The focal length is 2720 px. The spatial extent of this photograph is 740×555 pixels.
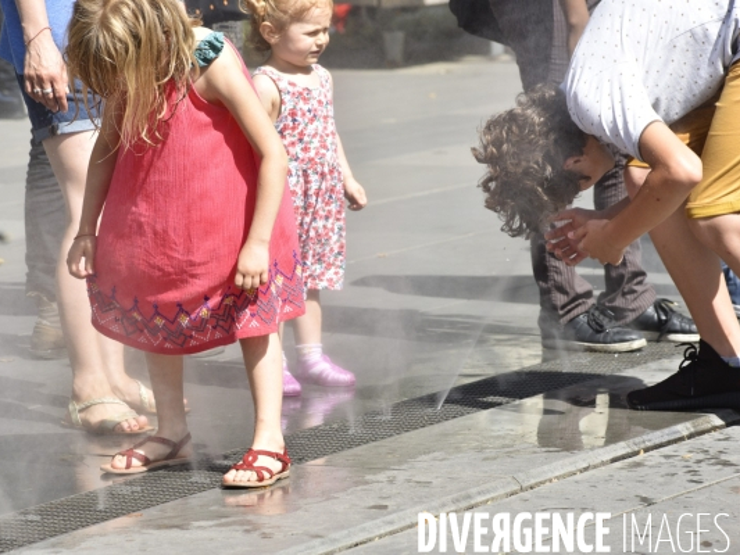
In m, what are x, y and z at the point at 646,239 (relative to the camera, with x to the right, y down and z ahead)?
(1.27, -0.18, 12.54)

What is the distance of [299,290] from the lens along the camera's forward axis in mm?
7000

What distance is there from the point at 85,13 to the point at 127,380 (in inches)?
72.6

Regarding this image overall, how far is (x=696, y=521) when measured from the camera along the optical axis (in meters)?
5.89

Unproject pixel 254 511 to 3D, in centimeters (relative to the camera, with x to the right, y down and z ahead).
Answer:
(-26, 53, 615)

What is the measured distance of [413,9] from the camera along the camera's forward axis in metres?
15.3

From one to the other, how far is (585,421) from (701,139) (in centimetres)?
84

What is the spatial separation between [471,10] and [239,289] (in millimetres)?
3355

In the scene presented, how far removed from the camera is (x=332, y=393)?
8492 millimetres

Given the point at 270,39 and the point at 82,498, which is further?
the point at 270,39

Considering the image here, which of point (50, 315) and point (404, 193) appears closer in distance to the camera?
point (50, 315)

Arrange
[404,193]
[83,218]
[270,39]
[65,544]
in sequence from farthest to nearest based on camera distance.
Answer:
1. [404,193]
2. [270,39]
3. [83,218]
4. [65,544]

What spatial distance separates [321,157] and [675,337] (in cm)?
157

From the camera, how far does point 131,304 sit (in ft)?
22.3

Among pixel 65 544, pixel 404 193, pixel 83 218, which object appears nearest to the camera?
pixel 65 544

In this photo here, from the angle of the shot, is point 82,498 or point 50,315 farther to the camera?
point 50,315

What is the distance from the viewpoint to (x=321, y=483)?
257 inches

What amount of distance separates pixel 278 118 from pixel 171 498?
212 centimetres

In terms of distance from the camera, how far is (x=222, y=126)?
264 inches

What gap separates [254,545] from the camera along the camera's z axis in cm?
567

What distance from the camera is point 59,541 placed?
5838 millimetres

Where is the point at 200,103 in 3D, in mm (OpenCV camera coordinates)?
(-416, -428, 6675)

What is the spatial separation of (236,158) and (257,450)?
720 mm
